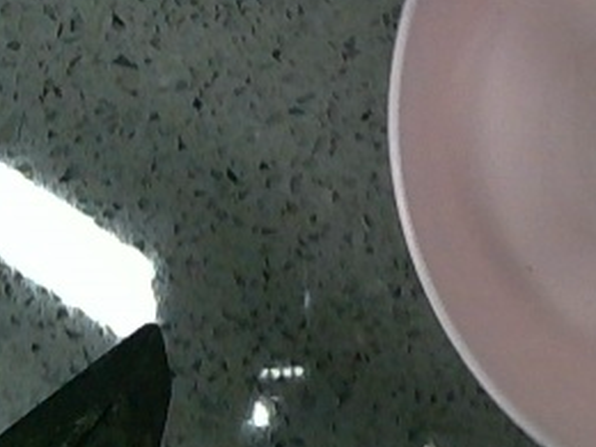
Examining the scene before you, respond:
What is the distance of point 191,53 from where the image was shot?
0.555 feet

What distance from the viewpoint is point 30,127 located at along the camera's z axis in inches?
6.77

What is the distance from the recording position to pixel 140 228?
172mm

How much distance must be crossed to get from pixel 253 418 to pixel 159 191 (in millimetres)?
44

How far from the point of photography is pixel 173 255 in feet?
0.564

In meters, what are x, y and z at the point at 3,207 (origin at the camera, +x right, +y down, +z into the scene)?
(-0.052, -0.003, 0.173)

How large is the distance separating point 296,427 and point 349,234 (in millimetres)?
36

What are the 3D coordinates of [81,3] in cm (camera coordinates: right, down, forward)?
(-3.8, -4.0, 17.0)

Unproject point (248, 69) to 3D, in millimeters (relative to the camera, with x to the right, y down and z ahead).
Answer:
(-9, -28, 169)

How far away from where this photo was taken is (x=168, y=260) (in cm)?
17.2

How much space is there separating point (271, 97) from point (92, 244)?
1.62 inches

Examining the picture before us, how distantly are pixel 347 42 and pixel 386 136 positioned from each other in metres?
0.019

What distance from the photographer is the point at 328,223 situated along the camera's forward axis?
169 mm

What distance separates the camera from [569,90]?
0.540 ft

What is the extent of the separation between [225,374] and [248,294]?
0.59 inches

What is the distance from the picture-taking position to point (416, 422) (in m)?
0.170

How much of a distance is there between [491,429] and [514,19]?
0.076m

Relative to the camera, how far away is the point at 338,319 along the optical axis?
0.558 ft
